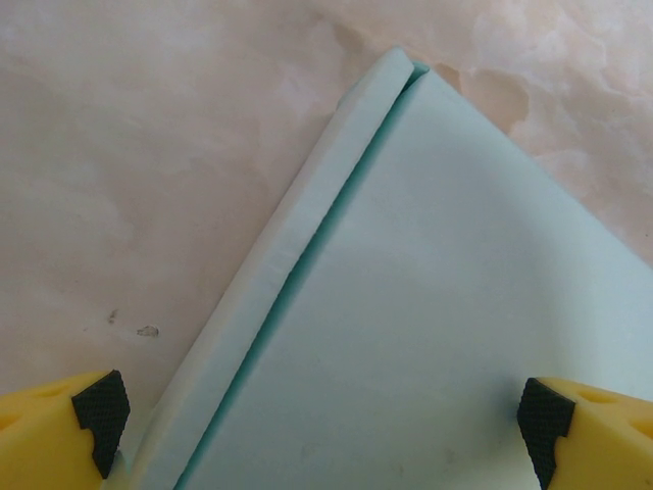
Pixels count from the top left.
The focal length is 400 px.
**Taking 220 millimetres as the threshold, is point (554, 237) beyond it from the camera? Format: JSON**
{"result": false}

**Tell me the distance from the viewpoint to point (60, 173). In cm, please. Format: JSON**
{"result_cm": 9.8}

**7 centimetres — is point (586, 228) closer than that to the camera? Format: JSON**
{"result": false}

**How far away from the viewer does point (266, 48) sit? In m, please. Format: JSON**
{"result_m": 0.113}

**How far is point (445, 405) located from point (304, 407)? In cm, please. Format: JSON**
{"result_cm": 3.4}

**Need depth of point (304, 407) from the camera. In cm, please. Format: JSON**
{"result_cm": 8.2}

